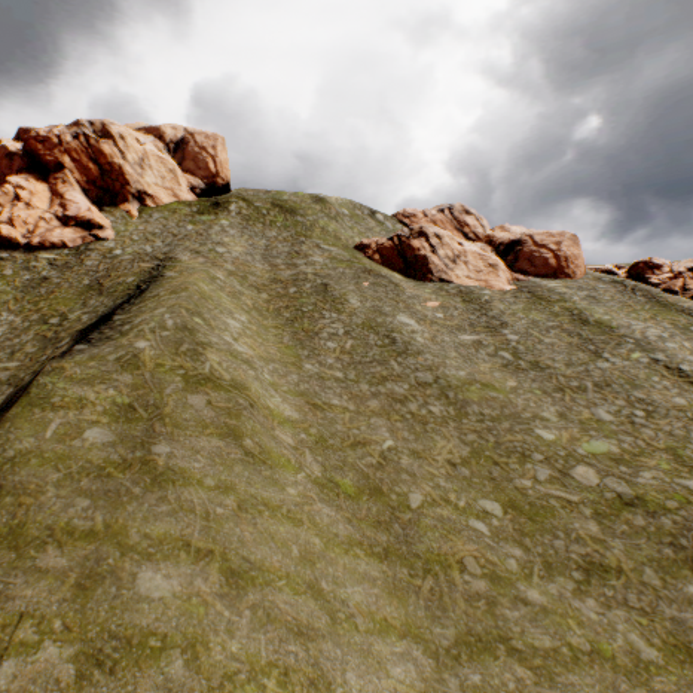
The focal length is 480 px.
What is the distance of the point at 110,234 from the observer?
4947 cm

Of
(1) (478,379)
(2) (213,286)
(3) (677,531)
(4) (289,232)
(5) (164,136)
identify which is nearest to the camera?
(3) (677,531)

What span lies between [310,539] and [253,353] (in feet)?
46.2

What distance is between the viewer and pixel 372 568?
17.7m

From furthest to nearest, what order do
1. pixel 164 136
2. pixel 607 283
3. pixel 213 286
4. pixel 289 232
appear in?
pixel 164 136, pixel 289 232, pixel 607 283, pixel 213 286

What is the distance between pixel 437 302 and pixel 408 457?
2288cm

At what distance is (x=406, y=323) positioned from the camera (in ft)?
125

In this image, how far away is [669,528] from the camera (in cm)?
2113

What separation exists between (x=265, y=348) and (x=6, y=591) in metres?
19.9

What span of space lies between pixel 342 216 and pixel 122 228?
30124mm

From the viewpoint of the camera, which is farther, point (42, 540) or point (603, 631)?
point (603, 631)

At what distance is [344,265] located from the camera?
49.6 metres

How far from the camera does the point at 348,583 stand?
648 inches

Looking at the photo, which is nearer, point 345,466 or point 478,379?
point 345,466

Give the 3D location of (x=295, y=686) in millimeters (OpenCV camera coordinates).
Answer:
(-1322, 8562, 12311)

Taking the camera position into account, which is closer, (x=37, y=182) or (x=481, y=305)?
(x=481, y=305)

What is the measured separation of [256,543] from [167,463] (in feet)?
15.9

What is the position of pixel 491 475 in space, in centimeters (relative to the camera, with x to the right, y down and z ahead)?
(707, 626, 2389)

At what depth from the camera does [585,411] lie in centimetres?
2924

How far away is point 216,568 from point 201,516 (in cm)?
213

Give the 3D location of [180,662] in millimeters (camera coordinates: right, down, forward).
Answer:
(-4083, 7714, 11805)

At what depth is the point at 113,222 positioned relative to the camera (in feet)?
173

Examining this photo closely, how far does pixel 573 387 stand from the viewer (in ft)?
104
